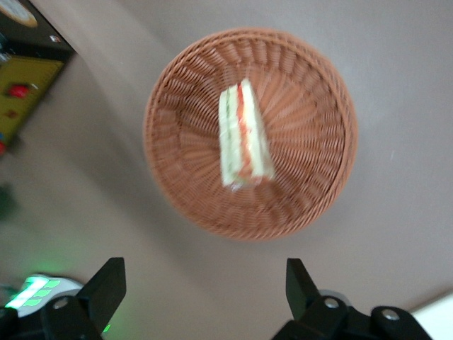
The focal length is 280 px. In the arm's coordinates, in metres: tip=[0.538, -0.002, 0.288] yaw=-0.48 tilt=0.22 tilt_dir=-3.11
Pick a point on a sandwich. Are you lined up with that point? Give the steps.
Sandwich: at (243, 135)
Spot straight below the gripper: (243, 182)
Error right in the picture ≈ -0.004 m
Error up in the picture ≈ 0.049 m
Picture right, in the arm's axes = (cos(yaw), sin(yaw)) = (cos(-0.48), sin(-0.48)) = (0.887, -0.462)
Picture up, in the arm's axes = (-sin(yaw), cos(yaw)) = (0.462, 0.887)
Move = error right × picture right + error up × picture up = -0.004 × (0.887, -0.462) + 0.049 × (0.462, 0.887) = (0.019, 0.045) m
Goal = tip + move = (0.538, -0.002) + (0.019, 0.045) = (0.557, 0.043) m
Distance to move = √(0.019² + 0.045²) = 0.049 m
Lined up (within 0.02 m)? 0.049 ≥ 0.02, so no
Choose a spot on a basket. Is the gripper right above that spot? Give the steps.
Basket: at (311, 106)
Spot straight below the gripper: (243, 182)
Error right in the picture ≈ 0.081 m
Error up in the picture ≈ 0.080 m
Picture right, in the arm's axes = (cos(yaw), sin(yaw)) = (cos(-0.48), sin(-0.48)) = (0.887, -0.462)
Picture up, in the arm's axes = (-sin(yaw), cos(yaw)) = (0.462, 0.887)
Move = error right × picture right + error up × picture up = 0.081 × (0.887, -0.462) + 0.080 × (0.462, 0.887) = (0.109, 0.034) m
Goal = tip + move = (0.538, -0.002) + (0.109, 0.034) = (0.647, 0.032) m
Distance to move = √(0.109² + 0.034²) = 0.114 m
Lined up (within 0.02 m)? 0.114 ≥ 0.02, so no
